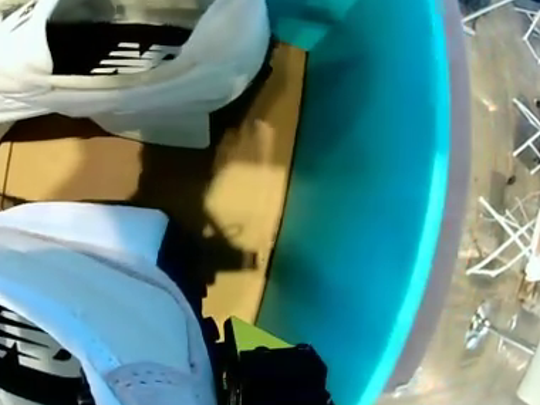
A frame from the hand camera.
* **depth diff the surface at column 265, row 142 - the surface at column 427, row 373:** -0.100 m
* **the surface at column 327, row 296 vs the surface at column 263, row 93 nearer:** The surface at column 327, row 296
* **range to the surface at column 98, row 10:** 0.127 m
